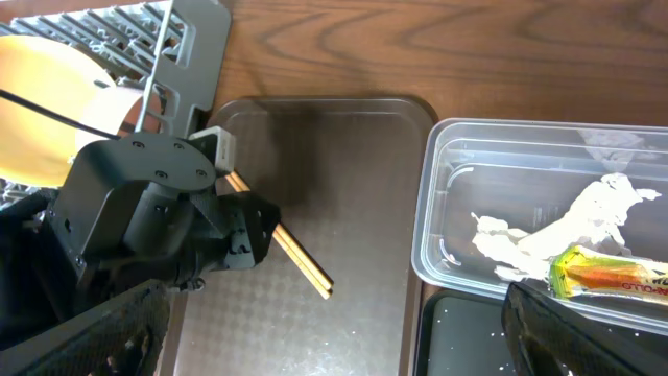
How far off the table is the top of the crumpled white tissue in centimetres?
The top of the crumpled white tissue is 3.2 cm above the table.
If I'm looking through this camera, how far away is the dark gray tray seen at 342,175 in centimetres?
The camera depth at the dark gray tray seen at 342,175 is 39.7 cm.
